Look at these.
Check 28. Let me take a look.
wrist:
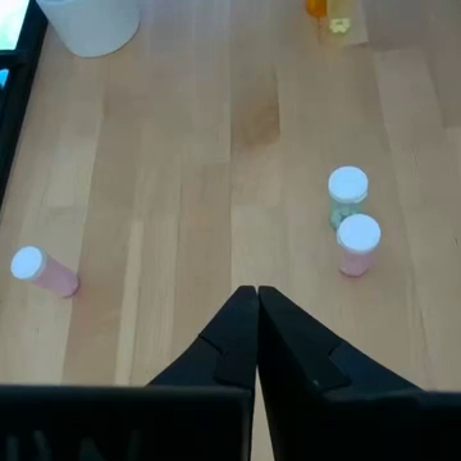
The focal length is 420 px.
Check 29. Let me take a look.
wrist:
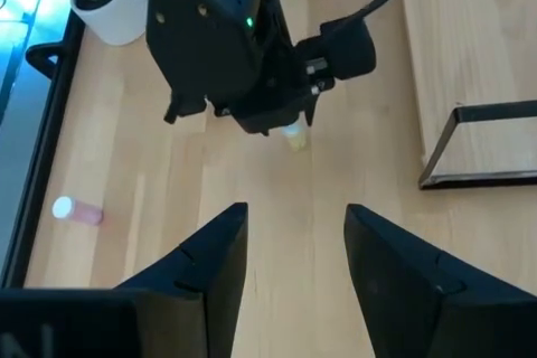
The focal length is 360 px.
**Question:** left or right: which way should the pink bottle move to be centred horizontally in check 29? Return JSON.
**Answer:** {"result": "right"}

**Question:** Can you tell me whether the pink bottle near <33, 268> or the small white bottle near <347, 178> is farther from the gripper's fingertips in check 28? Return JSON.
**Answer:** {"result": "pink bottle"}

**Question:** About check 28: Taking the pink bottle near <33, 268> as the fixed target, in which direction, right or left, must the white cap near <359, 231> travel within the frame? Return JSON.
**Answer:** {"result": "left"}

